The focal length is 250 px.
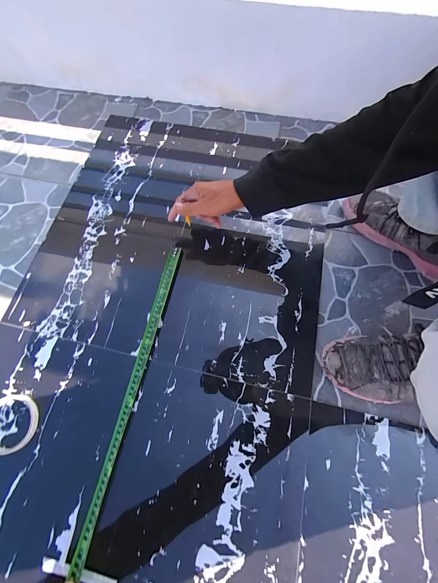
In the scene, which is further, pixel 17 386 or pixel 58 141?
pixel 58 141

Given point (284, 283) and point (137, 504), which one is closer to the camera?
point (137, 504)

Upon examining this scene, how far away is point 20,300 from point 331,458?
2.041 feet

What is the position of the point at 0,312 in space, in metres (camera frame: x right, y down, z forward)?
(-0.434, 0.042, 0.473)

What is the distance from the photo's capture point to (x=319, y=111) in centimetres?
62.7

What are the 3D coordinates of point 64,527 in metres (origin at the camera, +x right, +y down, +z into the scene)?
(-0.230, 0.350, 0.358)

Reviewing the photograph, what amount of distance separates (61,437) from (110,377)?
4.57 inches

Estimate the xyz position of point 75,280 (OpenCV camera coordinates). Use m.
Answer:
(-0.295, -0.023, 0.495)

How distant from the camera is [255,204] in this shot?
428mm

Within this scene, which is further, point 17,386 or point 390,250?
point 390,250

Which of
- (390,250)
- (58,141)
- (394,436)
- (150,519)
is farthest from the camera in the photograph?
(58,141)

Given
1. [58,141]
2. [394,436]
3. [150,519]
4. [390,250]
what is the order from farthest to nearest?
1. [58,141]
2. [390,250]
3. [394,436]
4. [150,519]

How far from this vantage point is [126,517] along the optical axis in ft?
1.184

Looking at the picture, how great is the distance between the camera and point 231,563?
1.161ft

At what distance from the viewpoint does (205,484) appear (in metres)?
0.386

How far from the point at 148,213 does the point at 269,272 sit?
0.993ft

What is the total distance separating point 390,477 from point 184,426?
13.02 inches

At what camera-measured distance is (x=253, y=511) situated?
14.76 inches

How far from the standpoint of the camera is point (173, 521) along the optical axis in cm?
36.4

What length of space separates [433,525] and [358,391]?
20.1 cm

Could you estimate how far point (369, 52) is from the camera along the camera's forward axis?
49.4 cm

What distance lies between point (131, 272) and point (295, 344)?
35.5 centimetres

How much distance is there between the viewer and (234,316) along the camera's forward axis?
47.8 cm
